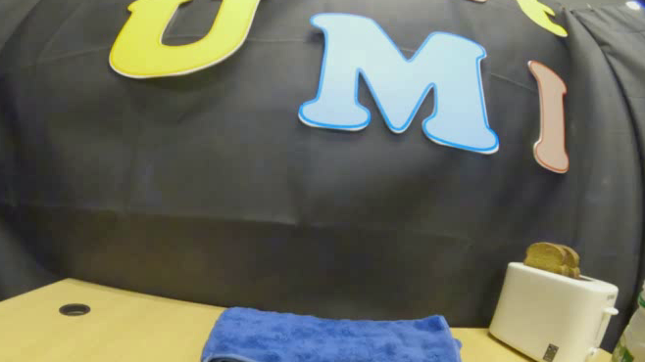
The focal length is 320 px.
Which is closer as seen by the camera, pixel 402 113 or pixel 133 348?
pixel 133 348

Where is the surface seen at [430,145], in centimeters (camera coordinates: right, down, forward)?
(21.2, -8.8, 60.2)

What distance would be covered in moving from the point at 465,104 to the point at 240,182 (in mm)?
494

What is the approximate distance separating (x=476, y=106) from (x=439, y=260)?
38.2 cm

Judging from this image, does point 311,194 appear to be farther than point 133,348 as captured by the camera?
Yes

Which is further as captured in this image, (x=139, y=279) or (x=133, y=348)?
(x=139, y=279)

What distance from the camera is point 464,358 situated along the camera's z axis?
1.370 feet

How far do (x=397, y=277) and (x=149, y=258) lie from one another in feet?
1.657

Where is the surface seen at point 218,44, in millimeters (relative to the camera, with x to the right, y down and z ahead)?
(-201, -337, 581)

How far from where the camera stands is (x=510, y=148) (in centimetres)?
60.5

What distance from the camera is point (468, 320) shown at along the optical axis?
573 mm

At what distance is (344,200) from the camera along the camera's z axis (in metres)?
0.588

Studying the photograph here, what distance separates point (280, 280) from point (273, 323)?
12.6 centimetres

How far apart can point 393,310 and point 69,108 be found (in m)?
0.846

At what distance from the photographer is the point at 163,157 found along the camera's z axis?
22.71 inches

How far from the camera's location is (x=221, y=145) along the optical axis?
1.938ft

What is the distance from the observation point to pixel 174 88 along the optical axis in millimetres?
587

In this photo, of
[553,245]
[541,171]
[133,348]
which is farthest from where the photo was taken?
[541,171]

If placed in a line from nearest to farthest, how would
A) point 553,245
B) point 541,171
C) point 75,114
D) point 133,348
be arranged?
point 133,348, point 553,245, point 75,114, point 541,171

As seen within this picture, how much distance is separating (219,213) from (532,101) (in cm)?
77.0

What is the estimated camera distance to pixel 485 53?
0.632 meters

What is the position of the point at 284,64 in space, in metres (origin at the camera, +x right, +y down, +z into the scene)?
(-0.070, -0.281, 0.616)

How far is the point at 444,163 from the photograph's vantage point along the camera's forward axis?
599 mm
